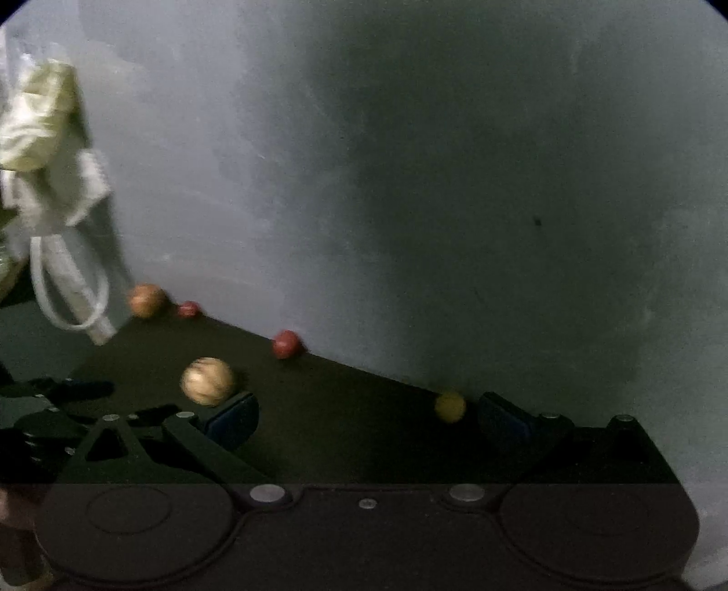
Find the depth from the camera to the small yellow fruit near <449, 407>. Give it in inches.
10.2
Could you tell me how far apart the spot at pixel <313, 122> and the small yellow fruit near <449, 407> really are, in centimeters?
23.3
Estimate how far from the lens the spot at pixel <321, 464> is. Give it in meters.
0.263
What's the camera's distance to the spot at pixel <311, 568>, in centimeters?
3.8
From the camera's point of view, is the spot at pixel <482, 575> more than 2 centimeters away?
Yes
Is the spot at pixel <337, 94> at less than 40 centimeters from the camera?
Yes
